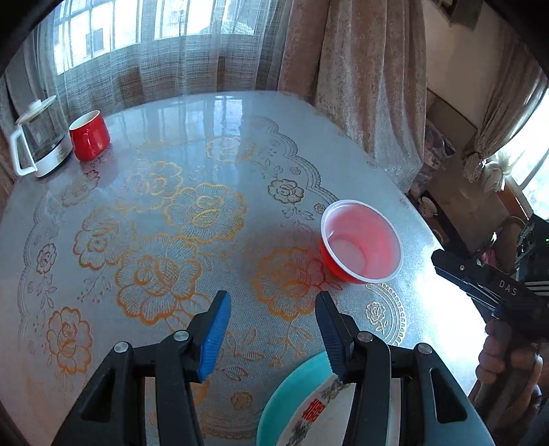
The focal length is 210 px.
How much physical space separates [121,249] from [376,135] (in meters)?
1.004

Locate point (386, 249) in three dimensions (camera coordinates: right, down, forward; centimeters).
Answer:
(15.0, 1.4, 24.9)

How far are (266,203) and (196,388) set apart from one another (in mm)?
255

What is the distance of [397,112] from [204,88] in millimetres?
941

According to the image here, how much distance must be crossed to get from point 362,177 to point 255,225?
260 mm

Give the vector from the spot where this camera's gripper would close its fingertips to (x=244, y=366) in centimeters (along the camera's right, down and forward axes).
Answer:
(-2.8, 9.4, 5.5)

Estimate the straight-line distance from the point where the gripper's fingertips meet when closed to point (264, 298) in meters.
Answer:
0.104

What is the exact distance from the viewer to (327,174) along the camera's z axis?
1.221ft

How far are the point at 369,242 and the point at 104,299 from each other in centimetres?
35.5

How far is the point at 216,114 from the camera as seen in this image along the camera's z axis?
1.436 feet

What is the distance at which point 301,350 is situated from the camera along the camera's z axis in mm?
203

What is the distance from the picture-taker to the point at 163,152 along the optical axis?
1.092ft

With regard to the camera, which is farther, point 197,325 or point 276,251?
point 276,251

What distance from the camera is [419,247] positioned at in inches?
12.68

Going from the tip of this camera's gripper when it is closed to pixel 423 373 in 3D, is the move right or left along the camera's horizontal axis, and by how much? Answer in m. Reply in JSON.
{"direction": "right", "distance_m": 0.055}

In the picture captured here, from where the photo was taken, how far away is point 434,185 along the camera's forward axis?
157.7 centimetres

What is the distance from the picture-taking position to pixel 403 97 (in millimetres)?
741

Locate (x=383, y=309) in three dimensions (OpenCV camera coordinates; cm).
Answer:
(14.9, 9.5, 24.5)

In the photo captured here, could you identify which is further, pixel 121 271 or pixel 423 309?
pixel 423 309

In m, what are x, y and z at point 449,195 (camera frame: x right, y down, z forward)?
(1.706, -0.431, 1.470)

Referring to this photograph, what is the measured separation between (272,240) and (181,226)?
0.121 m

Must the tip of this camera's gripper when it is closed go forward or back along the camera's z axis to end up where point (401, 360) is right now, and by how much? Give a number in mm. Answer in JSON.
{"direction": "back", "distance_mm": 67}

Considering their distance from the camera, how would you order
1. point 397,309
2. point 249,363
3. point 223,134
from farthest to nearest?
point 223,134, point 397,309, point 249,363

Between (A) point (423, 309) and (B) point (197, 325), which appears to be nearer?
(B) point (197, 325)

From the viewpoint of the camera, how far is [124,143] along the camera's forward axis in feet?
1.100

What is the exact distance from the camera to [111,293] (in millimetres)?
191

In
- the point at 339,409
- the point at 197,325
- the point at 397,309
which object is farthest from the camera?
the point at 397,309
